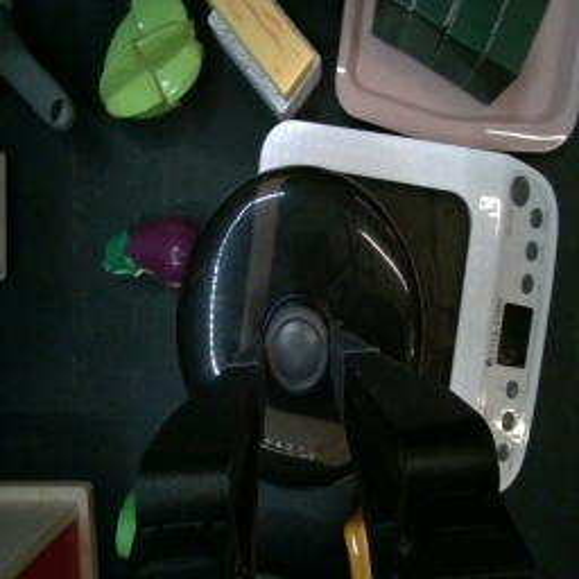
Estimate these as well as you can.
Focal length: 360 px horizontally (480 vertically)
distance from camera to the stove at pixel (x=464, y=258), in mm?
Roughly 207 mm.
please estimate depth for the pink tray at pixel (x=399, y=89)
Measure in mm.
Roughly 234 mm.
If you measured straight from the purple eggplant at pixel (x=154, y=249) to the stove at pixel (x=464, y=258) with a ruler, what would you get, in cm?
Roughly 18.8 cm.
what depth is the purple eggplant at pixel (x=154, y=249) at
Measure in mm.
Roughly 222 mm.
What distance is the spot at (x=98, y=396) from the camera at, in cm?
Roughly 26.5 cm.
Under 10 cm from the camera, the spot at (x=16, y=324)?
No.
